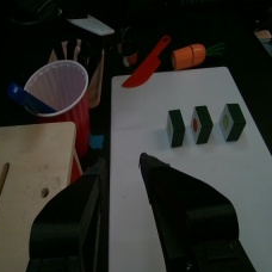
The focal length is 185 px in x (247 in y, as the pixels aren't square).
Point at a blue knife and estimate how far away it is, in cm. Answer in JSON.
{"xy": [21, 97], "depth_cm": 19.6}
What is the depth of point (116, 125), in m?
0.353
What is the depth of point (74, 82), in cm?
30.5
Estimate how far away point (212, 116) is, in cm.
33.8
